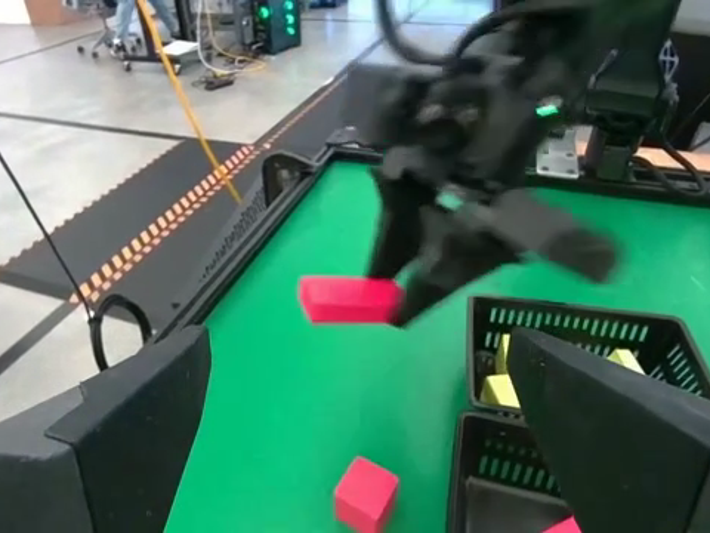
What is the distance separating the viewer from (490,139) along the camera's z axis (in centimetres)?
23.6

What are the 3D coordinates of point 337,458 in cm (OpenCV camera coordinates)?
(-1.2, 13.4, 33.3)

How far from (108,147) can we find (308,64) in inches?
76.95

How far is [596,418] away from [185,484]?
30.5 cm

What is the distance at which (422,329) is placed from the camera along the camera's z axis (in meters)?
0.434

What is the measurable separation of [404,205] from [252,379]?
197 millimetres

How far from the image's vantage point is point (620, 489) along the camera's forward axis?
77 mm

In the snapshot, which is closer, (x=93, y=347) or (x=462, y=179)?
(x=462, y=179)

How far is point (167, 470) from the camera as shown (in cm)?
8.2

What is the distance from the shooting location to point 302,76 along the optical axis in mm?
3802

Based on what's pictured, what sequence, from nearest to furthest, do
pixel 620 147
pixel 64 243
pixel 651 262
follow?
pixel 651 262
pixel 620 147
pixel 64 243

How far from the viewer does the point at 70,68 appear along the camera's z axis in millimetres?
4120

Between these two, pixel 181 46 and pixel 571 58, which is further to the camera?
pixel 181 46

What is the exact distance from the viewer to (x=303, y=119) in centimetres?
308.2

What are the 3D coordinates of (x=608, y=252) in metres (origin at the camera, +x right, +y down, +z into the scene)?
(0.104, -0.006, 0.207)

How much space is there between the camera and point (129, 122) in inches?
121.98

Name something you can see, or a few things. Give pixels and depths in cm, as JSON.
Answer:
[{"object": "red bar", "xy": [349, 301], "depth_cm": 27.7}]

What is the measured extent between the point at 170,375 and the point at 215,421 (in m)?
0.297
